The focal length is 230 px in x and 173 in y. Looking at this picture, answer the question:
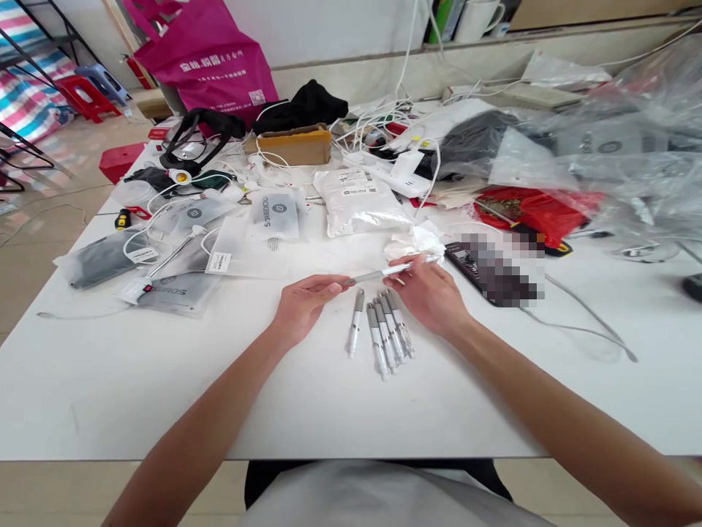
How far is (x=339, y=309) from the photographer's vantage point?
38.8cm

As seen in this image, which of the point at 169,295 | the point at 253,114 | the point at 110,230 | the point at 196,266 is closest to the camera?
the point at 169,295

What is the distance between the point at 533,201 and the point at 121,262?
2.616 feet

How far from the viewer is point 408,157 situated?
52.0 centimetres

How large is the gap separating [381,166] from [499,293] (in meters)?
0.432

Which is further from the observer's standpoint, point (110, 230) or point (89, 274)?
point (110, 230)

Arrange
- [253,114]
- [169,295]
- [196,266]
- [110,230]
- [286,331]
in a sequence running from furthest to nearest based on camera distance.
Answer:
[253,114] → [110,230] → [196,266] → [169,295] → [286,331]

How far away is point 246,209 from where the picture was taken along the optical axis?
1.651 ft

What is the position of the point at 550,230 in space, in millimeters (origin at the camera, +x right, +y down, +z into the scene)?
(330, -73, 455)

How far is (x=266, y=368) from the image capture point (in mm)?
293

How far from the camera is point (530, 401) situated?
29.7cm

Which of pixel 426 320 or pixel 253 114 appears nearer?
pixel 426 320

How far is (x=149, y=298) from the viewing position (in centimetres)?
34.7

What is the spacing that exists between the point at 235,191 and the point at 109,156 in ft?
4.644

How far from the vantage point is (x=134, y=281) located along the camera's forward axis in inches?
13.31

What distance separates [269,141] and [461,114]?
46.1 centimetres

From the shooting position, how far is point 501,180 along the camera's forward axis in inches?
19.49

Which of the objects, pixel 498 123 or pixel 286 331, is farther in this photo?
pixel 498 123

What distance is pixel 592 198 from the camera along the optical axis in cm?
46.6

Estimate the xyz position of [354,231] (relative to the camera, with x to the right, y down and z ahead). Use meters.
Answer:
(0.002, -0.085, 0.480)

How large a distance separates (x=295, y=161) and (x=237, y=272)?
45.3cm

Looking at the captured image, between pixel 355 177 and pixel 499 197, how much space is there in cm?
30.1

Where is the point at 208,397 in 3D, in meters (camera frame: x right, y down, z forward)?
(-0.181, 0.226, 0.260)
